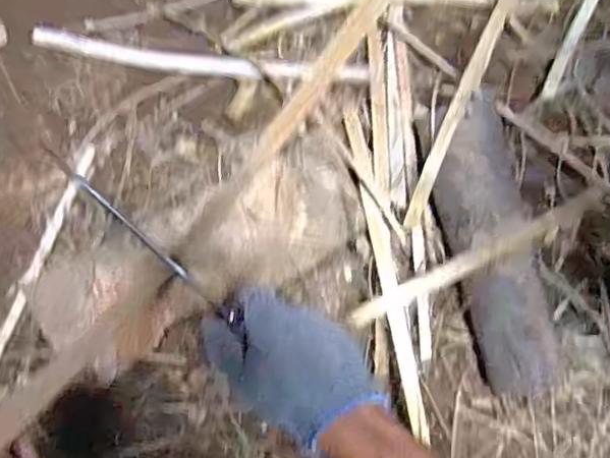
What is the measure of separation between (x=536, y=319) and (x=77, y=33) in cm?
50.9

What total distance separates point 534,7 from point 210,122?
0.348 m

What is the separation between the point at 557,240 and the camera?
595 mm

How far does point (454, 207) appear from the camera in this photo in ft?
1.797

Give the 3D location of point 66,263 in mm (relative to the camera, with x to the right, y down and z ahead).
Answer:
(-215, 31, 535)

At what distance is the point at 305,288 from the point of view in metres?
0.569

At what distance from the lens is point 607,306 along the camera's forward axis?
0.589 m

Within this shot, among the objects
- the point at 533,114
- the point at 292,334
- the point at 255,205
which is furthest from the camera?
the point at 533,114

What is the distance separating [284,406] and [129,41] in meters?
0.378

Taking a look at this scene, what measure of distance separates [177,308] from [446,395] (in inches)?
10.74

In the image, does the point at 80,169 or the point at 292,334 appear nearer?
the point at 292,334

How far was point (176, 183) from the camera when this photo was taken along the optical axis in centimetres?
55.6

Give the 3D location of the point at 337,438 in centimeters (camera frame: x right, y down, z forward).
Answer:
(2.3, 14.6, 41.1)

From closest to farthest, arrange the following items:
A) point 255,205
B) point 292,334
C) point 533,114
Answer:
point 292,334
point 255,205
point 533,114

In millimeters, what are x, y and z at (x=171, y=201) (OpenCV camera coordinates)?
(-123, -25, 548)

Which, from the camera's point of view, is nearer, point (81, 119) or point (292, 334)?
point (292, 334)

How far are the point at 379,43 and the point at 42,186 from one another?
34.9 cm

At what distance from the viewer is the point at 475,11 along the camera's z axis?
23.70 inches

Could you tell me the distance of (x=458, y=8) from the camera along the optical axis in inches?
23.72

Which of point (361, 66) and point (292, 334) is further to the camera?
point (361, 66)

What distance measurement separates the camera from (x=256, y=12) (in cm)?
58.4

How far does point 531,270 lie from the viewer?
547 mm

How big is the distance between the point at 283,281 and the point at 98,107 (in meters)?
0.243
